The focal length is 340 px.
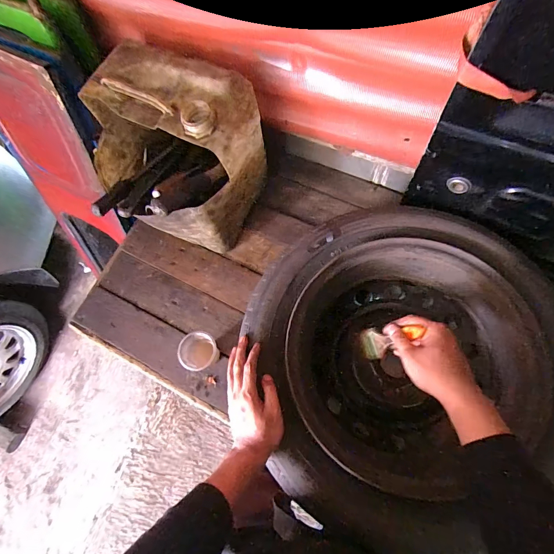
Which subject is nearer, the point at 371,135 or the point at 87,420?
the point at 371,135

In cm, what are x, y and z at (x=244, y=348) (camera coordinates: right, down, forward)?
(-5.2, 11.4, 54.4)

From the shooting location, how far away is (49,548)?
1.280 meters

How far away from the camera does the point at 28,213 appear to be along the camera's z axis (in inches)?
48.89

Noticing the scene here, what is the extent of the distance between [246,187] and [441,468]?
60.8 centimetres

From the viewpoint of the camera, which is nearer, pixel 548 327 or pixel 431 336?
pixel 431 336

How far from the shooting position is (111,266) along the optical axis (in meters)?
0.814

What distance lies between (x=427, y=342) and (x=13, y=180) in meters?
1.388

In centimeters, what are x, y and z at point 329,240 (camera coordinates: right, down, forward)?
(9.2, -6.3, 60.0)

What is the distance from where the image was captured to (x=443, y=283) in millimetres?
605

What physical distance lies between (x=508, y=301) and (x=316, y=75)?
1.605ft

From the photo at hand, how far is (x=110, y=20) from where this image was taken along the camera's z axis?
656 mm

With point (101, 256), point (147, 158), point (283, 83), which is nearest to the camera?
point (283, 83)

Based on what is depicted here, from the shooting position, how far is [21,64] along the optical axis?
0.612 m

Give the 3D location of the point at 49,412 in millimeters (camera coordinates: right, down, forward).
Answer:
(-942, 562, 1423)

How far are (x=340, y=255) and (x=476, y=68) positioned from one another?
0.315 metres

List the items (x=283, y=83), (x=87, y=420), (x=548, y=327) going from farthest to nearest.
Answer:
(x=87, y=420) → (x=283, y=83) → (x=548, y=327)

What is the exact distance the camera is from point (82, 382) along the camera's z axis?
1474mm

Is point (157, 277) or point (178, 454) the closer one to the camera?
point (157, 277)

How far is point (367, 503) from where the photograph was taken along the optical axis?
0.478 m

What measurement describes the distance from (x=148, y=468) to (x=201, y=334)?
89.7cm

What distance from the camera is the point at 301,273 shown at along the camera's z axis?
588 mm

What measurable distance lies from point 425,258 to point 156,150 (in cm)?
58.6
